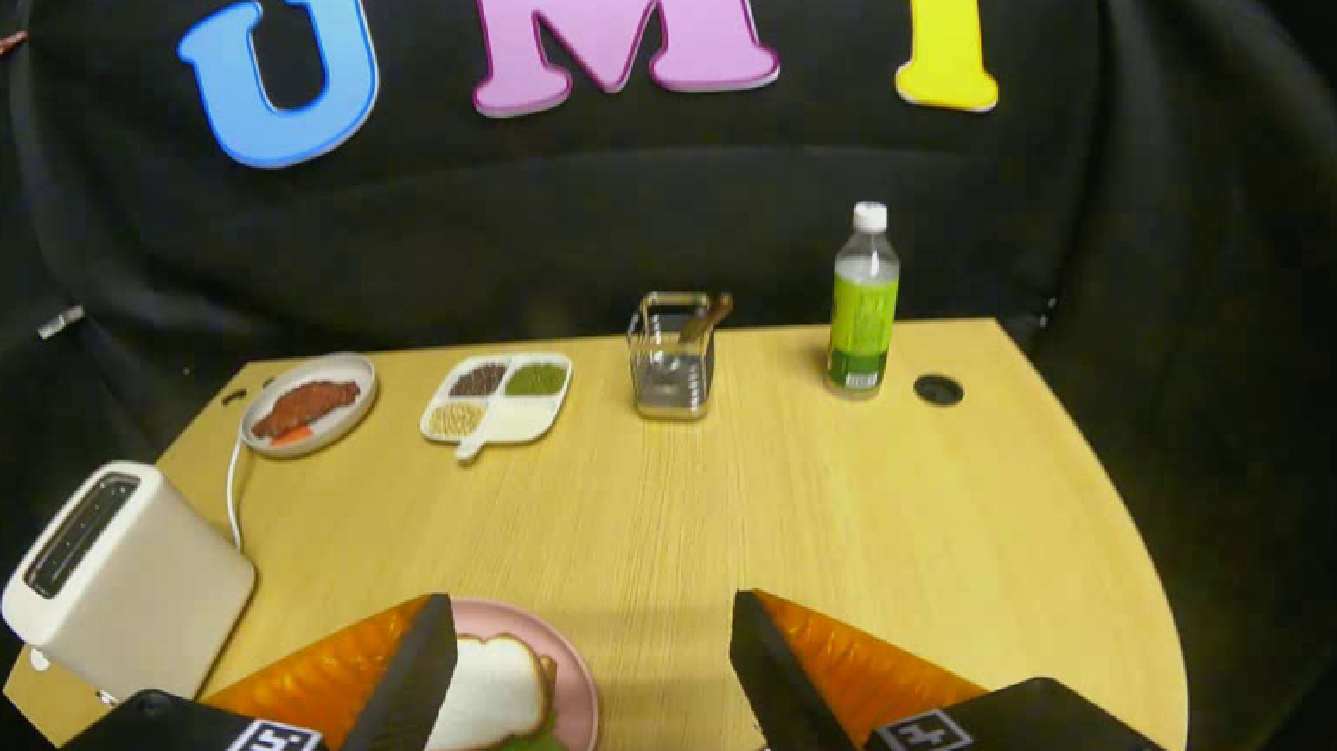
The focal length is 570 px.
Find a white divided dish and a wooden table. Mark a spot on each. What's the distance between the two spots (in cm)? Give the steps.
White divided dish: pixel (497, 400), depth: about 61.1 cm
Wooden table: pixel (687, 521), depth: about 44.4 cm
Offset across the image: about 21.2 cm
Depth offset = 61.1 - 44.4 = 16.7 cm
Distance = sqrt(offset across the image^2 + depth offset^2) = sqrt(21.2^2 + 16.7^2) = 27.0 cm
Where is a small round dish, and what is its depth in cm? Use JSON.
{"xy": [308, 405], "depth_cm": 66.3}
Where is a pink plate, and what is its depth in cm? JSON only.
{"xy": [580, 712], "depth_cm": 30.3}
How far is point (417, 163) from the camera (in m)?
0.633
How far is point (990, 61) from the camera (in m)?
0.460
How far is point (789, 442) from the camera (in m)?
0.502
